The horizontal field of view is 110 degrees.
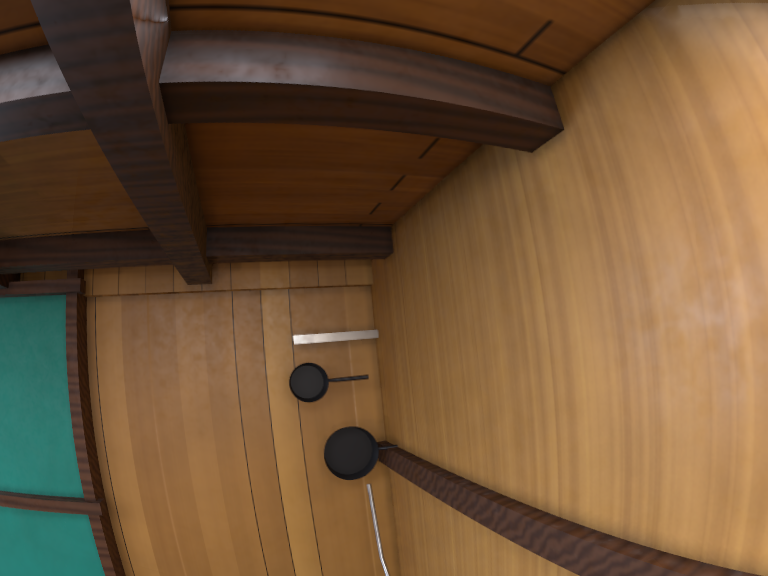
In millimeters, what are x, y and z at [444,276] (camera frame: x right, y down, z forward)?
(201, -38, 1319)

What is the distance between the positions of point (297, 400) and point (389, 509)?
760mm

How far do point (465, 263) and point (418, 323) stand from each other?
0.41m

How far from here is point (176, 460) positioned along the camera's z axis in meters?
1.57

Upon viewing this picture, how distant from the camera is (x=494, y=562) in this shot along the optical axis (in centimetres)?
102.1

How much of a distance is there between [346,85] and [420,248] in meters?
0.93

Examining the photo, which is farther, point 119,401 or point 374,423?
point 374,423

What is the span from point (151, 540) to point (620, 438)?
199.8 centimetres

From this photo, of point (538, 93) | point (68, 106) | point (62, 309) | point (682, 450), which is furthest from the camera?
point (62, 309)

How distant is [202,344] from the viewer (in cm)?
172.0

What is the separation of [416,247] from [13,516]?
2347 millimetres

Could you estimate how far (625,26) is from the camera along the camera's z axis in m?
0.55

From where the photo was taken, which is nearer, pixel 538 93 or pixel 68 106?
pixel 68 106

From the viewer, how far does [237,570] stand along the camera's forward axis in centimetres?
154.0

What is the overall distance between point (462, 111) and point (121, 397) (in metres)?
1.82

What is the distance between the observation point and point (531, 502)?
0.89 meters

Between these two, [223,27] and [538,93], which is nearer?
[223,27]

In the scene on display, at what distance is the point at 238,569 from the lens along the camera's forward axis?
1543mm

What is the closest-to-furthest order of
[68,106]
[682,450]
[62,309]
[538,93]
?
[68,106], [682,450], [538,93], [62,309]

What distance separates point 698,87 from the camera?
1.472 feet

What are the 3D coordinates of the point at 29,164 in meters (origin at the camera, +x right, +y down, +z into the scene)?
(-0.961, -0.335, 0.743)

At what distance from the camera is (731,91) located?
0.39 metres

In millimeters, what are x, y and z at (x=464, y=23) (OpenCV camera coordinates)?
(143, -470, 592)
